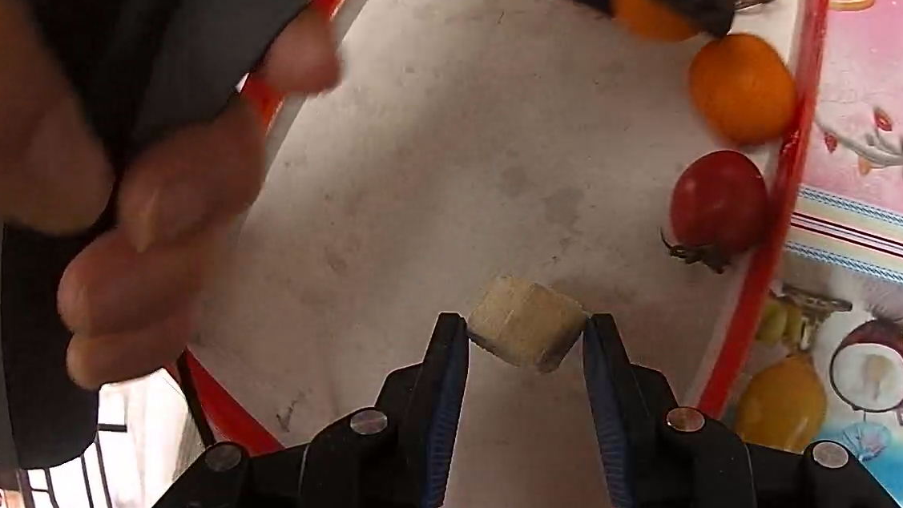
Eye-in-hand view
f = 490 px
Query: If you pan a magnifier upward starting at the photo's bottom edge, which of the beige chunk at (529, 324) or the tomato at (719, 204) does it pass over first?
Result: The beige chunk
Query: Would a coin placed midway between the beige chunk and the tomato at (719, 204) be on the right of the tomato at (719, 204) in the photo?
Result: No
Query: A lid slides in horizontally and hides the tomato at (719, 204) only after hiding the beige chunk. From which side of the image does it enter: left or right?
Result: Left
